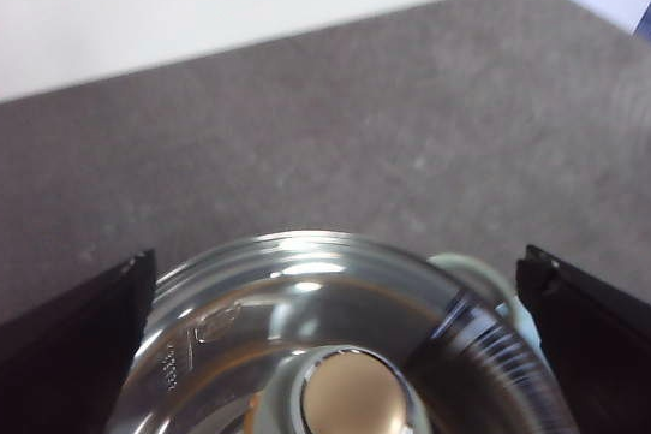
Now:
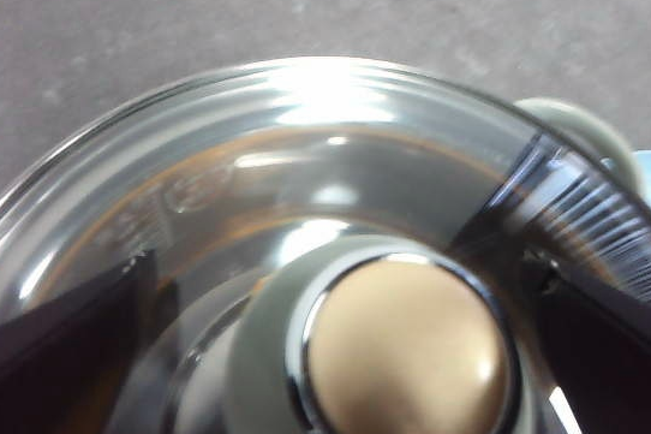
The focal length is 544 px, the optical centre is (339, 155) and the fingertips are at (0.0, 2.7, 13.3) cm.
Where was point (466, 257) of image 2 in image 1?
[415, 378]
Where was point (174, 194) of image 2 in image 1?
[200, 328]
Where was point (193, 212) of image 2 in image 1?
[210, 342]
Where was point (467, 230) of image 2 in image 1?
[414, 356]
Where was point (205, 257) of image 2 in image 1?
[212, 381]
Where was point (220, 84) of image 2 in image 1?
[237, 252]
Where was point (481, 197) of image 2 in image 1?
[423, 332]
